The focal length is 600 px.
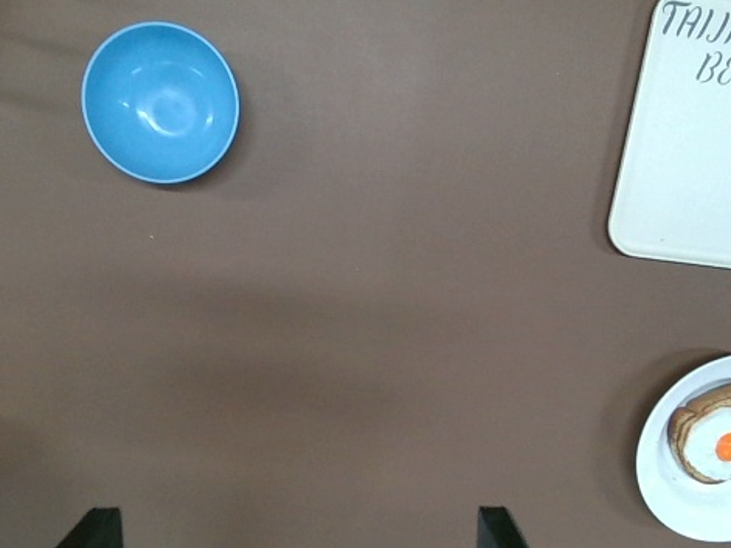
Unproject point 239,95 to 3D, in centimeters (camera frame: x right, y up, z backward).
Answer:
(-12.0, 16.9, -57.0)

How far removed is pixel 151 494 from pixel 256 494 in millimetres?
115

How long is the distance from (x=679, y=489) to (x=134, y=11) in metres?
0.749

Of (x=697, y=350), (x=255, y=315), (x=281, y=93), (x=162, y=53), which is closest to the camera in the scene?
(x=162, y=53)

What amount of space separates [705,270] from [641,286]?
7.0cm

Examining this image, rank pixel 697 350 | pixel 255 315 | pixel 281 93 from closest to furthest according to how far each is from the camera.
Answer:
pixel 281 93
pixel 255 315
pixel 697 350

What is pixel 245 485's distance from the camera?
0.644 metres

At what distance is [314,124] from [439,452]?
372 millimetres

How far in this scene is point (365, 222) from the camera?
0.604 m

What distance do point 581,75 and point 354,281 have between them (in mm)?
300

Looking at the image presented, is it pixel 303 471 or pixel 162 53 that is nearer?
pixel 162 53

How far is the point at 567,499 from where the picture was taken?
685 mm

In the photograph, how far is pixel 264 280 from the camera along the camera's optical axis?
0.605 metres

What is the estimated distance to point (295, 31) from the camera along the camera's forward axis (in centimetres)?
56.4

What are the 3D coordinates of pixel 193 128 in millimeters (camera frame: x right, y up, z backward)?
(-161, 136, -556)

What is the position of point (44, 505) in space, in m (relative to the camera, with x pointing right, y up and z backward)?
(-0.349, -0.252, -0.627)

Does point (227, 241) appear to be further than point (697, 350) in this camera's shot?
No

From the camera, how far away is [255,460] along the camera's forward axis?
64.0cm

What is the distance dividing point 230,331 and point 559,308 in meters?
0.345

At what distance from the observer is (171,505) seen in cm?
64.1

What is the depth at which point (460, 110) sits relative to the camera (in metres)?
0.593

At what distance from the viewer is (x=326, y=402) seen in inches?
25.03

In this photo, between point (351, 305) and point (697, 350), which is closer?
point (351, 305)
